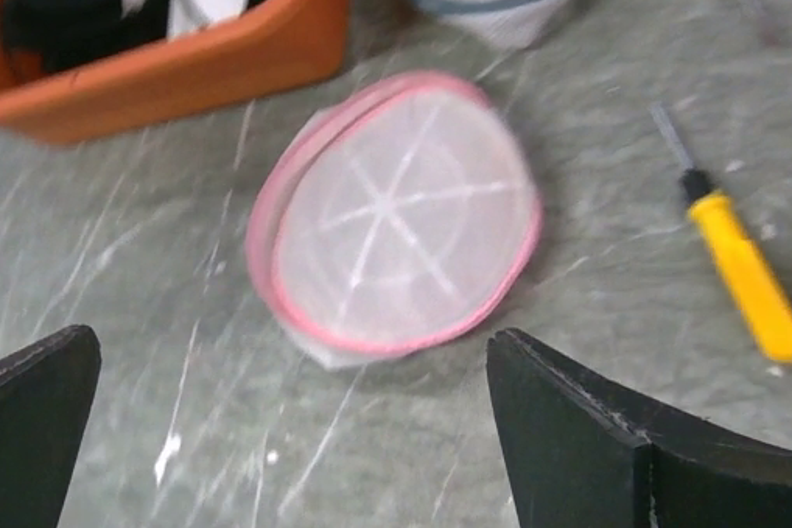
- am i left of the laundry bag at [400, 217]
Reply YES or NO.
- YES
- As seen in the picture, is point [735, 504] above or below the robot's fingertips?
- Point [735, 504] appears below the robot's fingertips in the picture.
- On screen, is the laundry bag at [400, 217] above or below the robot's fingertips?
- The laundry bag at [400, 217] appears above the robot's fingertips in the picture.
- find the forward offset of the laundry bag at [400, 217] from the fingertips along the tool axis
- 17.1 centimetres along the approach axis.
